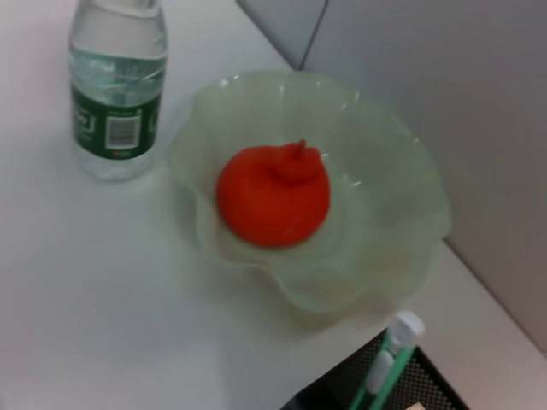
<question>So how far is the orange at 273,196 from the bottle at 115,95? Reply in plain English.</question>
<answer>It's about 4.8 in.</answer>
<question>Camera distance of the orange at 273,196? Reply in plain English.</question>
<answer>Depth: 14.3 in.</answer>
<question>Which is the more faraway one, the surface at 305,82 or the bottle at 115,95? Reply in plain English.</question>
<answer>the surface at 305,82</answer>
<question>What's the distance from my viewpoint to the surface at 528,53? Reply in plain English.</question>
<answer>The depth is 13.4 in.</answer>
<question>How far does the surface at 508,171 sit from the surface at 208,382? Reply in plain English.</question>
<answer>The distance is about 10.1 in.</answer>
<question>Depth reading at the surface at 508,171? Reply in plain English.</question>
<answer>I'd say 15.0 in.</answer>
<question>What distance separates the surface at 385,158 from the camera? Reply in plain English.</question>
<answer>Depth: 17.2 in.</answer>
